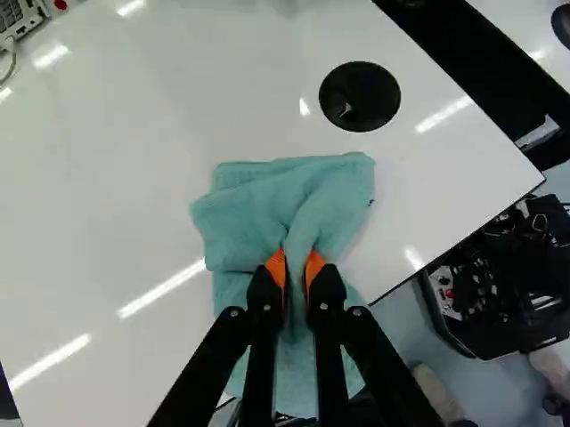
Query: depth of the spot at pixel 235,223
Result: 20.0cm.
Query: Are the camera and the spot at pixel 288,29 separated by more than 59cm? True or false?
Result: False.
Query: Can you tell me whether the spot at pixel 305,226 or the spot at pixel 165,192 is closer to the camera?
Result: The spot at pixel 305,226.
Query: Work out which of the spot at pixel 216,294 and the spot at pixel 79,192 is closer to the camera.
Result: The spot at pixel 216,294.
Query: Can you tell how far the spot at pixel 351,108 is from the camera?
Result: 23.2cm.
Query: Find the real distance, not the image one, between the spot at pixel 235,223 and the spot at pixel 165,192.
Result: 9.4cm.
